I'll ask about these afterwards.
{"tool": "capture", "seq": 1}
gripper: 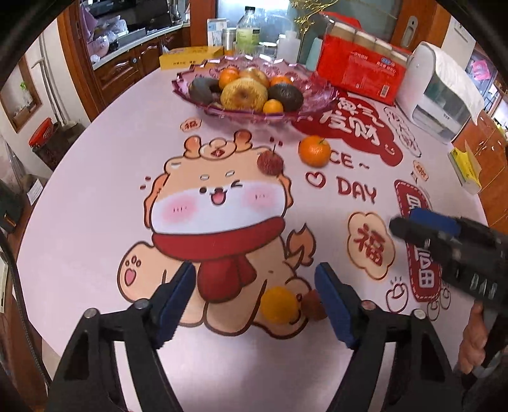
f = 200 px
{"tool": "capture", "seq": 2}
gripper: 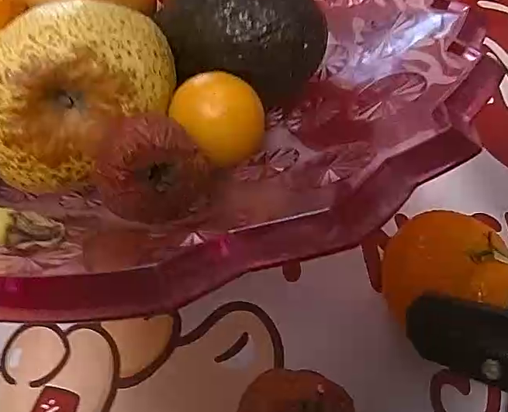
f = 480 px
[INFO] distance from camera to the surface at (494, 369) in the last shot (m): 0.09
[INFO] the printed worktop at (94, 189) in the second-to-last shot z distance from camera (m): 0.22
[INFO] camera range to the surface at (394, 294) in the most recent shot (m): 0.14
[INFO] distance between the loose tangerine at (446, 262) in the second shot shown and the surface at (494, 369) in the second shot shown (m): 0.04
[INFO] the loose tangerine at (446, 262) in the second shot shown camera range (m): 0.13
